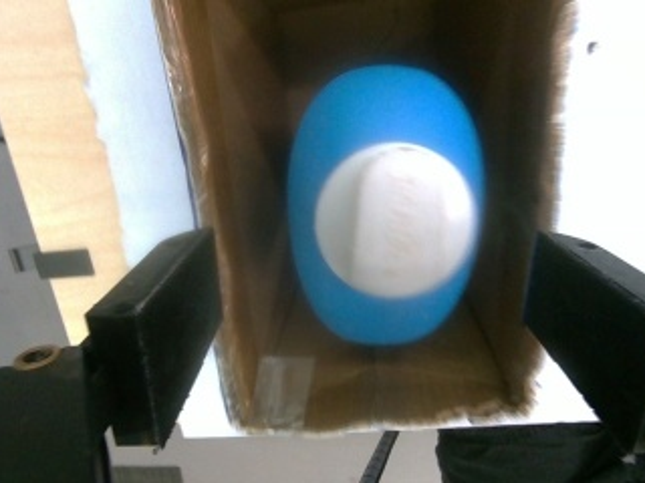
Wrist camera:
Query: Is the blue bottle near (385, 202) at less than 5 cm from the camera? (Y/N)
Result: N.
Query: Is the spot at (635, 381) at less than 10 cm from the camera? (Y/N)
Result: Y.
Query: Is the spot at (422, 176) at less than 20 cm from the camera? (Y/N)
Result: Y.
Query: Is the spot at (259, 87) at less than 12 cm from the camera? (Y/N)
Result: N.
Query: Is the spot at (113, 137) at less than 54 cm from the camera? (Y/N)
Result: Y.
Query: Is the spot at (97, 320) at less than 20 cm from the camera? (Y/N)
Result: Y.
